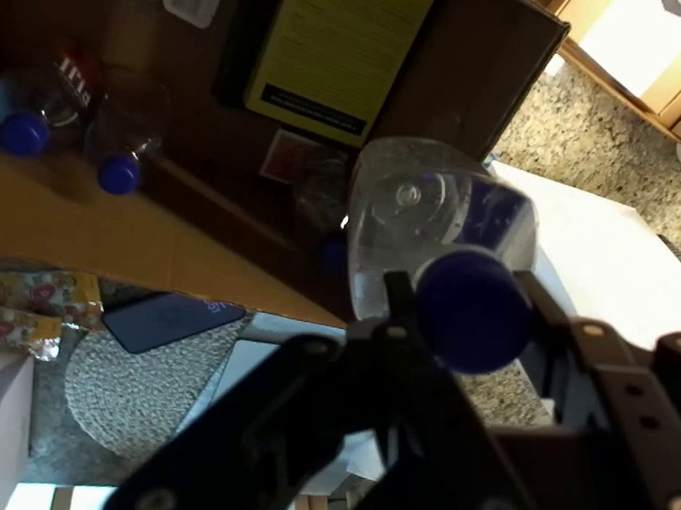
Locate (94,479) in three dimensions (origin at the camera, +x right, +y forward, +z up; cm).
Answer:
(-35.5, 80.9, -32.6)

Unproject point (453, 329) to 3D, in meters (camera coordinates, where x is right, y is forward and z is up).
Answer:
(0.030, 0.144, -0.020)

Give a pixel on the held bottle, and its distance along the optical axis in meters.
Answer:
(407, 205), 0.193 meters

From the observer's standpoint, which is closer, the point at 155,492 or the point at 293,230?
the point at 155,492

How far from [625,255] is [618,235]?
0.184ft

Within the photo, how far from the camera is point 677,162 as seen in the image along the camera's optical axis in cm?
79.7

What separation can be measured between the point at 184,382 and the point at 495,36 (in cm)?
54.7

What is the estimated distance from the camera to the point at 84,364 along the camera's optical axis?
667 mm

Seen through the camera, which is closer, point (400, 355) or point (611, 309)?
point (400, 355)

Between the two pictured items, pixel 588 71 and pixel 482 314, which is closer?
pixel 482 314

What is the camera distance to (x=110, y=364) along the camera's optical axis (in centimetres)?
67.3

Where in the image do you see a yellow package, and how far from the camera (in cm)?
(339, 56), 57.2 cm

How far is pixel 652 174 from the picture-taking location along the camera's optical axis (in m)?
0.80

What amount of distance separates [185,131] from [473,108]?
335 millimetres

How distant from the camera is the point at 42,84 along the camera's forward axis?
0.47 m

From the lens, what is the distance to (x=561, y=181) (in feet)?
2.56

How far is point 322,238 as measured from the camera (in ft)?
1.79

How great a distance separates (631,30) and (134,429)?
805 millimetres

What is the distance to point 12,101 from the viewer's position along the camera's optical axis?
1.520 feet
